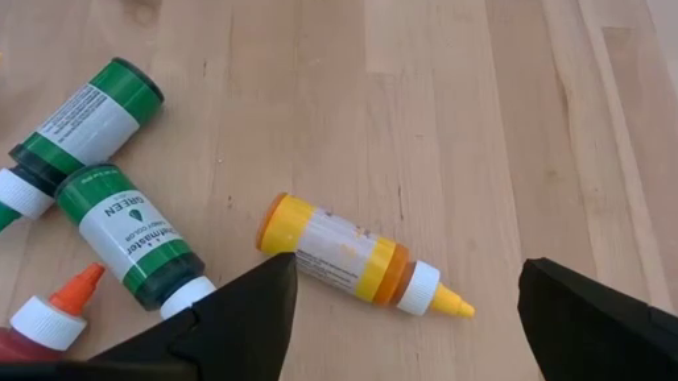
The straight-line distance between the gripper tips and the yellow food-colouring bottle seen at column 347, row 257 is 10.9 cm.
Looking down the gripper's axis, the fingertips are behind the red bottle seen at column 48, row 323 by 6.6 cm.
Measured sideways from the fingers, the position of the red bottle seen at column 48, row 323 is 15.8 cm to the left.
The gripper's vertical error to the red bottle seen at column 48, row 323, expressed in its own frame, is 6.6 cm down.
